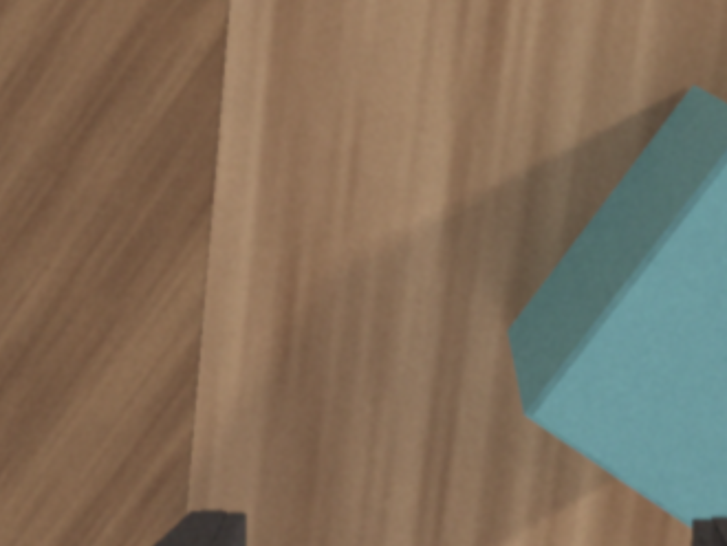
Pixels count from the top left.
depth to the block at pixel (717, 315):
0.201 metres.
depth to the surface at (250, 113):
0.243 metres.
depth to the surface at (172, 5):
0.239 metres.
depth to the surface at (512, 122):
0.241 metres.
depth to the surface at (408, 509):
0.264 metres.
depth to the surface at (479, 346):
0.254 metres.
